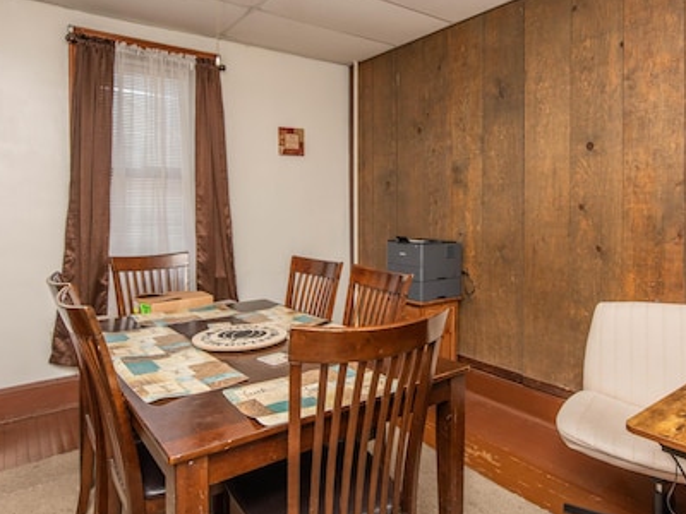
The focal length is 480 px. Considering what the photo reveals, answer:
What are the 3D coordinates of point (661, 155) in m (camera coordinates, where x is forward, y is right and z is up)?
(2.24, 1.61, 0.52)

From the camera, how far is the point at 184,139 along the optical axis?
140 inches

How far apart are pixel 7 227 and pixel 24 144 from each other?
52 centimetres

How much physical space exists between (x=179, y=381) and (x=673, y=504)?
2062 millimetres

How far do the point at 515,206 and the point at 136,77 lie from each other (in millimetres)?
2711

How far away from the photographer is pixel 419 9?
3.01 m

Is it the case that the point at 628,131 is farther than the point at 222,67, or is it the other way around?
the point at 222,67

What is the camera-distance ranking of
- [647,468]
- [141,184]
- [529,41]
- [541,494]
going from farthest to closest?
[141,184], [529,41], [541,494], [647,468]

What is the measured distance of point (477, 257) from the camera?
3263 millimetres

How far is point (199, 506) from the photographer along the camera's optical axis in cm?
115

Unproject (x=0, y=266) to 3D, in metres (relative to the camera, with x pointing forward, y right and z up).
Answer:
(3.13, -2.05, -0.04)

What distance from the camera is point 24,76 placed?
10.1ft

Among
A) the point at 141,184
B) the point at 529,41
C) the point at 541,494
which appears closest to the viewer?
the point at 541,494

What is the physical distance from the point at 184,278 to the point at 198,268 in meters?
0.52

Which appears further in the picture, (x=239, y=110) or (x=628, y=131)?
(x=239, y=110)

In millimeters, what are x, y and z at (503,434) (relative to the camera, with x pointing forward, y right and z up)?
(2668, 902, -976)

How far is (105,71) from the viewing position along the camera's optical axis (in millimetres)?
3210

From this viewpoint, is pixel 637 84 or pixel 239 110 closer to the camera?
pixel 637 84

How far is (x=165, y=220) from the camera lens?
3537 millimetres

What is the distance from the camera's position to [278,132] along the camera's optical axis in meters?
4.03

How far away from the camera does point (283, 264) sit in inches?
163

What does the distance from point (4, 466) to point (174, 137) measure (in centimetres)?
214

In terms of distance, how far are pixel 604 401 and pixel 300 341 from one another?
1.58 metres
